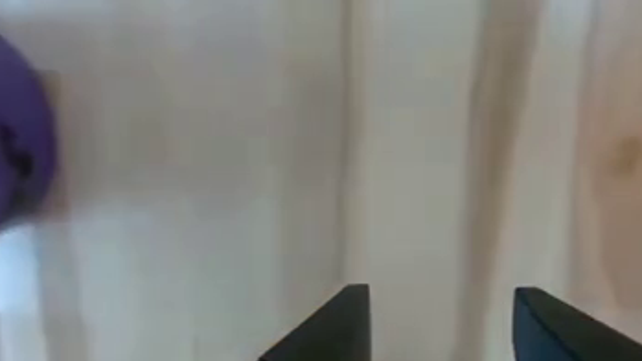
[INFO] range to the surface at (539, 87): 241 mm.
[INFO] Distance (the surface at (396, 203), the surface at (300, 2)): 97 mm.
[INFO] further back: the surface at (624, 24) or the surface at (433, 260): The surface at (433, 260).
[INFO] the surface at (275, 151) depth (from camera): 280 mm.
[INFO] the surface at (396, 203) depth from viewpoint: 269 mm.
